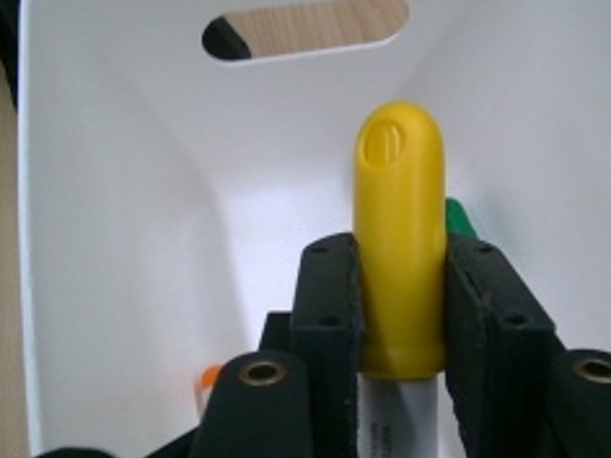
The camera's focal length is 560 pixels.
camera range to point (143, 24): 7.9 inches
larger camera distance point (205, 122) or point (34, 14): Point (205, 122)
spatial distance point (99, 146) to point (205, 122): 2.5 inches
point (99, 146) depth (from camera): 7.7 inches
